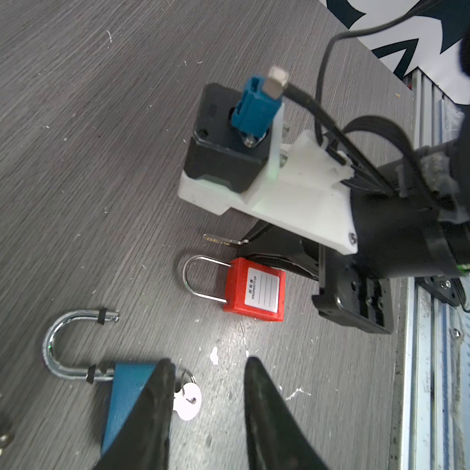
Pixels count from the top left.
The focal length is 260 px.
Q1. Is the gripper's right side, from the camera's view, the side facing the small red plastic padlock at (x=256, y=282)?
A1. yes

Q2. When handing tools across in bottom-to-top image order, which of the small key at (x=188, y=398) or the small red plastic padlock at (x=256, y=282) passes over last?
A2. the small red plastic padlock

